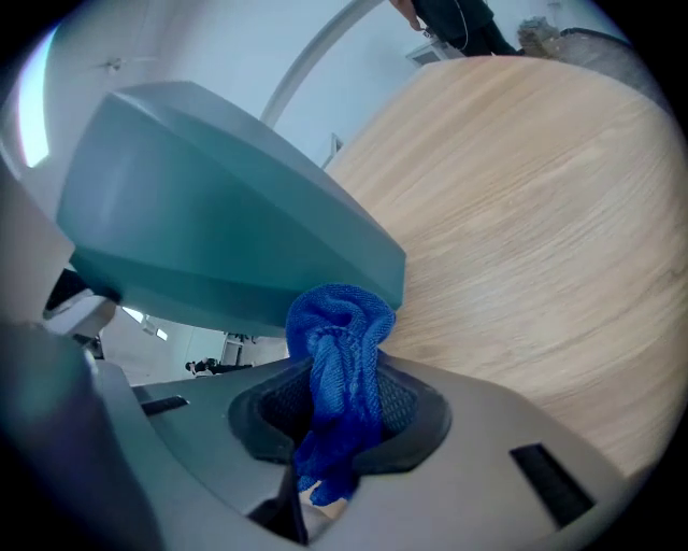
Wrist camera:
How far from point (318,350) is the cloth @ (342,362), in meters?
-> 0.014 meters
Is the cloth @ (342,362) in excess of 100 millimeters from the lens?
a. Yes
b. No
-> b.
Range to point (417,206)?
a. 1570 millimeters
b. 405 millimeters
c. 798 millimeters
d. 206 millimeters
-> d.
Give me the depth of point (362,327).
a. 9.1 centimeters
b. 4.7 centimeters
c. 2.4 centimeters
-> a.
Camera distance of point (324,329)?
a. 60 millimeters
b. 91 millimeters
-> b.
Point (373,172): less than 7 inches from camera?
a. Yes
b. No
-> b.
